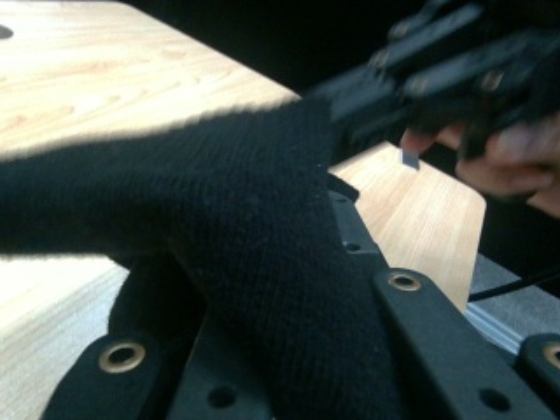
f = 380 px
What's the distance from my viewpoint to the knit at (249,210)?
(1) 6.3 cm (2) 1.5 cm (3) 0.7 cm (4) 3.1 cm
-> (1)
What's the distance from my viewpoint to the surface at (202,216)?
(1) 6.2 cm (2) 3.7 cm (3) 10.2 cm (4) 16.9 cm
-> (1)
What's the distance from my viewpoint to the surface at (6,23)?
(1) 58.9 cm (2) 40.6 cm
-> (2)
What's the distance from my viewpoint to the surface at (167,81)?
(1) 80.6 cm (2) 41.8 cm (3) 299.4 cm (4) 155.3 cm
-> (2)
